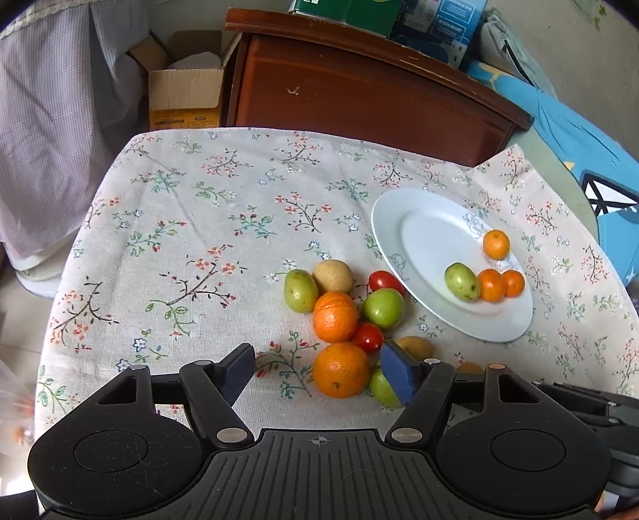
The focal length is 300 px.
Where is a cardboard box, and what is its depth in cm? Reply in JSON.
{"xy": [185, 95], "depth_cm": 37.3}
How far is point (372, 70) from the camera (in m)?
0.30
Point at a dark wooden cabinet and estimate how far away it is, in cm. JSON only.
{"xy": [359, 92], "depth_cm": 32.5}
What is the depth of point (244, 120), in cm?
33.0
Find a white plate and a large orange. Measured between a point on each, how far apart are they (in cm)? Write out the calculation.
White plate: pixel (423, 231), depth ~ 29.9 cm
Large orange: pixel (340, 375), depth ~ 15.3 cm
Offset across the image ~ 13.9 cm
Depth offset = 29.9 - 15.3 = 14.6 cm
Straight-line distance = sqrt(offset across the image**2 + depth offset**2) = sqrt(13.9**2 + 14.6**2) = 20.2 cm
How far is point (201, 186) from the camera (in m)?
0.26
